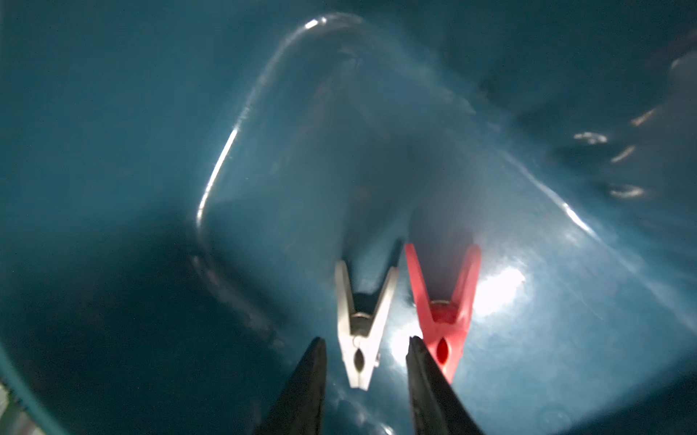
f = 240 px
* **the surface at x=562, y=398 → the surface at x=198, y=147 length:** 0.185 m
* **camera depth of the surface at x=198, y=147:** 0.108 m
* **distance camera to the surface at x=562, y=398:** 0.102 m
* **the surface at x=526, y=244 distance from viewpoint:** 0.093 m
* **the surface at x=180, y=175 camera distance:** 0.109 m
